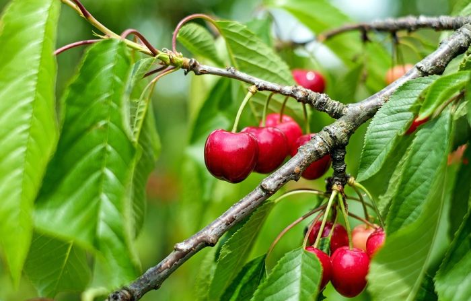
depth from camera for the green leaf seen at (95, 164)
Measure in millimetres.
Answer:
It's roughly 344 millimetres from the lens.
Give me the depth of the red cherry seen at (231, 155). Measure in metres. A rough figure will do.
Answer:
0.39 metres or so.
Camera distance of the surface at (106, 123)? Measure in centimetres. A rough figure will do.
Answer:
35 centimetres, roughly.
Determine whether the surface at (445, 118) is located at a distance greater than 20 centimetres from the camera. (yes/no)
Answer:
Yes
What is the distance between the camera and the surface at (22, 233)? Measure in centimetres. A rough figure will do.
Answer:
About 31 centimetres.
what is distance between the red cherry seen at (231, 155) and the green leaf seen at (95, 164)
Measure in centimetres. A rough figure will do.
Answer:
approx 7 centimetres
